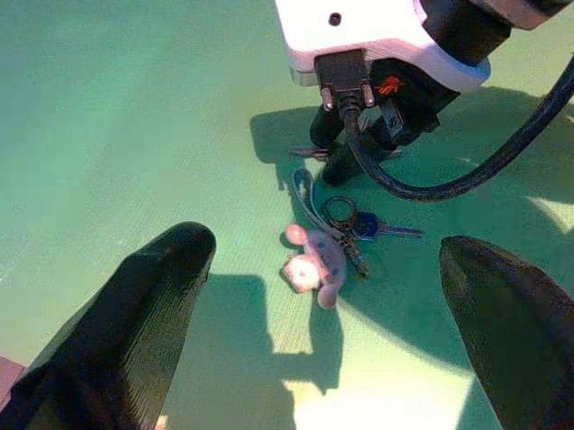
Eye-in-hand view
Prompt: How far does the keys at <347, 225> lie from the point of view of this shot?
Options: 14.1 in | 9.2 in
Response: 9.2 in

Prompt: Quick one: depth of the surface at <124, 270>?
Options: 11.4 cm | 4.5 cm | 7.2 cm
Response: 7.2 cm

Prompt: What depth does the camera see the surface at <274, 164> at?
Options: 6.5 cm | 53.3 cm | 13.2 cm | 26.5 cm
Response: 26.5 cm

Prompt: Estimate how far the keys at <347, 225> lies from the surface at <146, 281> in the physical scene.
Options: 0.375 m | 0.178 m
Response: 0.178 m

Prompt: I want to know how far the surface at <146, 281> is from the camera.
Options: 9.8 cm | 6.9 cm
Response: 6.9 cm

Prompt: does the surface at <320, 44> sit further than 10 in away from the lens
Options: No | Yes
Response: No

